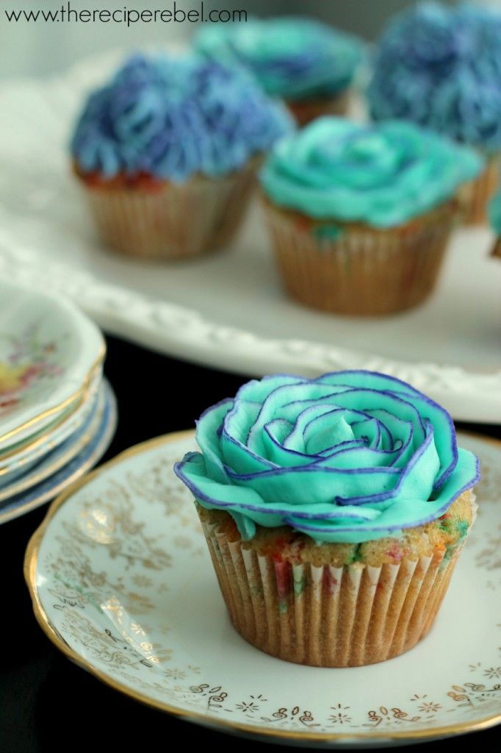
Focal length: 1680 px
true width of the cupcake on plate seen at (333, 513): 67 mm
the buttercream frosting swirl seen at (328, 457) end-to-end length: 66 mm
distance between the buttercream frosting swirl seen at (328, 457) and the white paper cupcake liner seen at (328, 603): 37 mm
